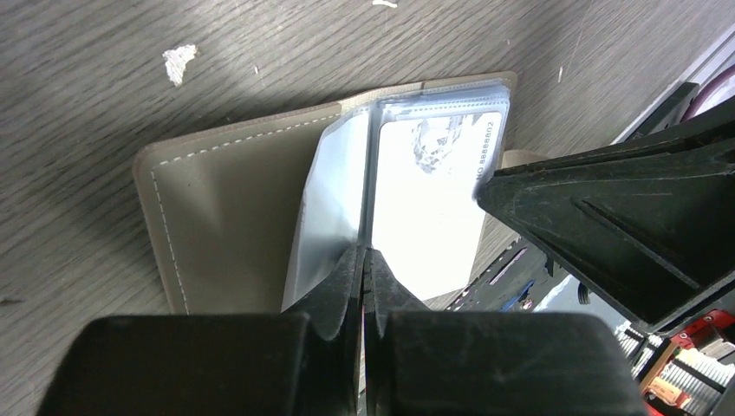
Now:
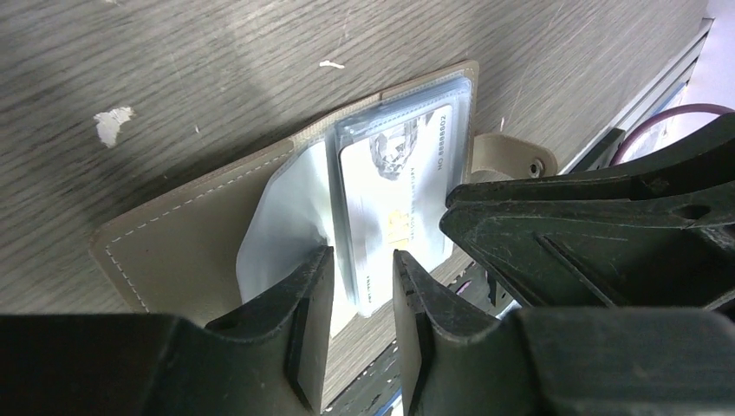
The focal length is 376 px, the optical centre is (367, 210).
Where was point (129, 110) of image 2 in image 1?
[194, 48]
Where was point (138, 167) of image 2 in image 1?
[203, 107]
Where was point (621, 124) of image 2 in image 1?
[693, 77]
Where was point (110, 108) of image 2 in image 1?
[177, 46]
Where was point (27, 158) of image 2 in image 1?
[106, 94]
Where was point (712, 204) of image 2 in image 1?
out of view
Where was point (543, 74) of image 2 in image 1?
[605, 18]
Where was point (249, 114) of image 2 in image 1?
[305, 55]
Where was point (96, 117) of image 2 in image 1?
[164, 55]
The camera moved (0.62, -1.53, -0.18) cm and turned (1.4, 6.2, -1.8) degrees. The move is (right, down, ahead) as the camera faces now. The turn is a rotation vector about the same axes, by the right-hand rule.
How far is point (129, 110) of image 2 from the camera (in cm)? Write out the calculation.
In image 1: (194, 48)
Lens distortion: small
Corrected for the turn = (194, 48) rotated by (-1.4, -6.2, 1.8) degrees = (150, 44)
Parallax in y = 44 - 110 = -66 px
Pixels from centre = 44 - 210 = -166 px
Depth = (focal length * move down - pixels from centre * move ahead) / parallax = (376 * (-1.53) - (-166) * (-0.18)) / (-66) = (-575.28 - 29.88) / (-66) = -605.16 / (-66) = 9.2 cm
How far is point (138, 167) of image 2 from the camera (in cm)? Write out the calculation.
In image 1: (203, 107)
Lens distortion: small
Corrected for the turn = (203, 107) rotated by (-1.4, -6.2, 1.8) degrees = (157, 105)
Parallax in y = 105 - 167 = -62 px
Pixels from centre = 105 - 210 = -105 px
Depth = (focal length * move down - pixels from centre * move ahead) / parallax = (376 * (-1.53) - (-105) * (-0.18)) / (-62) = (-575.28 - 18.9) / (-62) = -594.18 / (-62) = 9.6 cm
